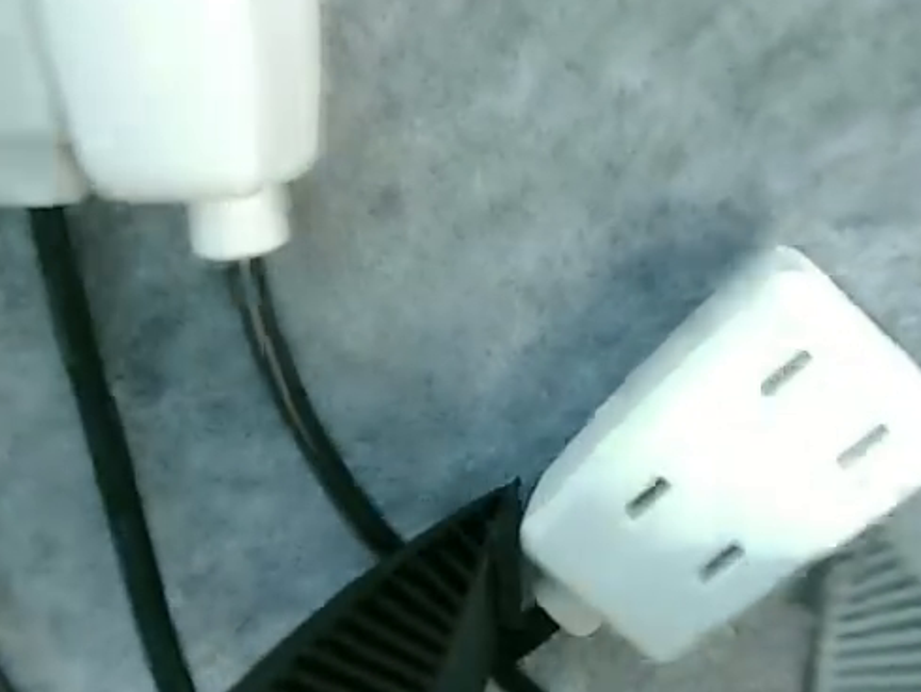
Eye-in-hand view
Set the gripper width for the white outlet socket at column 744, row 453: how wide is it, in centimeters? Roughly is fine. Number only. 3
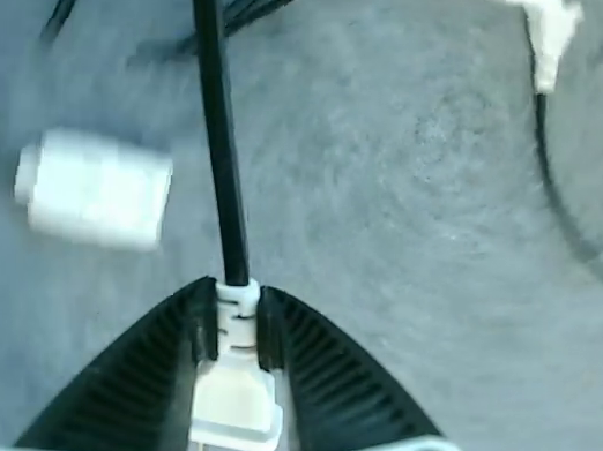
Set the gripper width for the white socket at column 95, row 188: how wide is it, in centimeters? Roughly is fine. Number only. 6
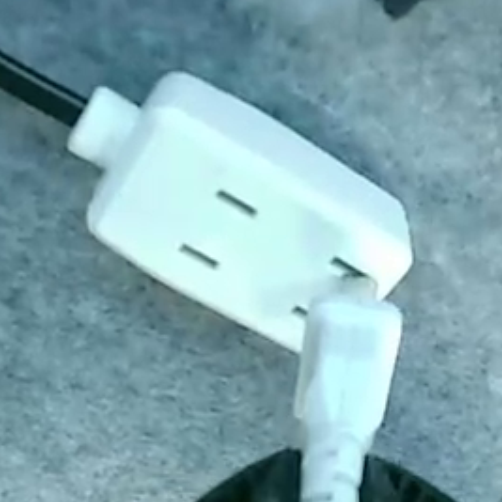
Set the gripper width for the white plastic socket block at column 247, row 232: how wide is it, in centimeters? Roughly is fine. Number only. 3
